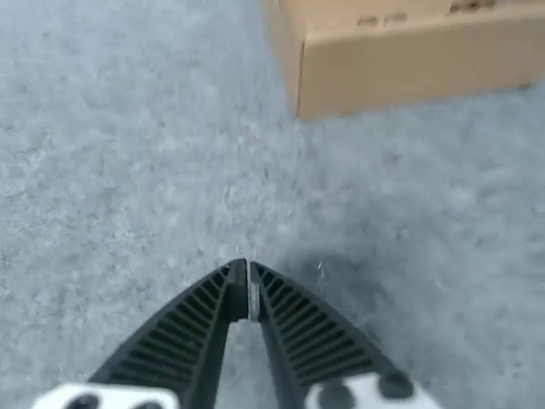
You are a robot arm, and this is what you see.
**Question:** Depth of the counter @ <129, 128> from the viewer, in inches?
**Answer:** The camera is 10.5 in from the counter @ <129, 128>.

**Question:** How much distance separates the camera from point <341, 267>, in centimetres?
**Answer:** The camera is 21.6 cm from point <341, 267>.

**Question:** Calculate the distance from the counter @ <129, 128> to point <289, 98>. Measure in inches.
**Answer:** Just about 4.5 in.

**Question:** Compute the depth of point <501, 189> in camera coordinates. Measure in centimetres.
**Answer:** Looks like 24.2 cm.

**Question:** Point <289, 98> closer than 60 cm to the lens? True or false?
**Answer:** true

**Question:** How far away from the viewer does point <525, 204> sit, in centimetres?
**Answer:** Estimated at 23.7 cm.

